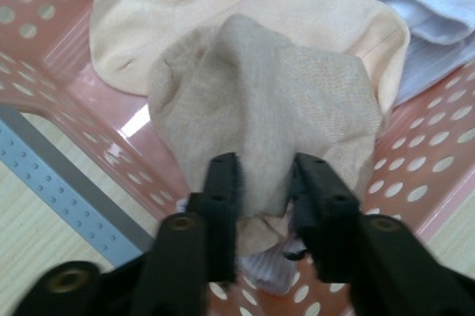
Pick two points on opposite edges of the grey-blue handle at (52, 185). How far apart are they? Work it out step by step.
Actual size ≈ 1.6 cm
Opposite edges: (41, 198), (73, 164)
Size in the image = √((73 − 41)² + (198 − 164)²) = 47 px
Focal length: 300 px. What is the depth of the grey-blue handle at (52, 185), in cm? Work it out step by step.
Depth = focal length × actual size ÷ size in the image = 300 × 1.6 ÷ 47 = 10.2 cm
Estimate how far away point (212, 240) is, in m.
0.07
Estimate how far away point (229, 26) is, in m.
0.11
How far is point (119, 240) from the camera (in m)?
0.10
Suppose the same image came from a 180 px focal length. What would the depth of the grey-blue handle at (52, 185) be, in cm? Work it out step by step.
Depth = focal length × actual size ÷ size in the image = 180 × 1.6 ÷ 47 = 6.1 cm
